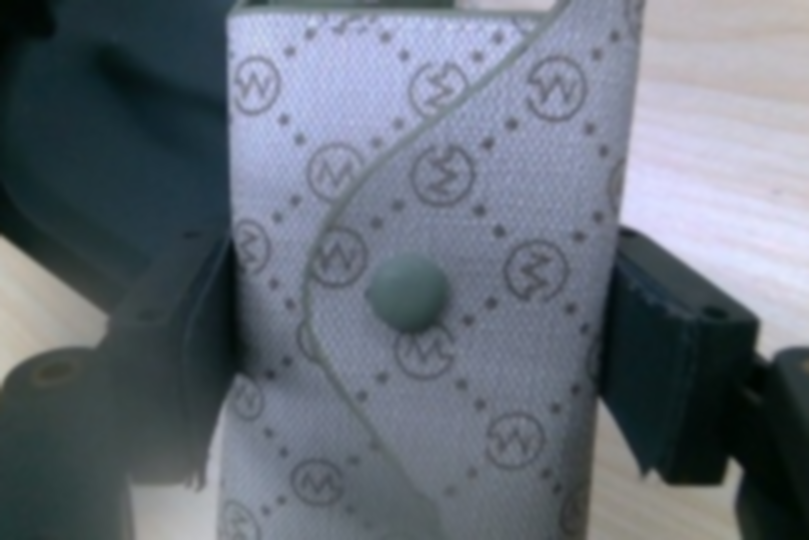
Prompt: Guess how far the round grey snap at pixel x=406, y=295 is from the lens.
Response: 77 mm

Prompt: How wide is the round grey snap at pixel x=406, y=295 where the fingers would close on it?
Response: 10 mm

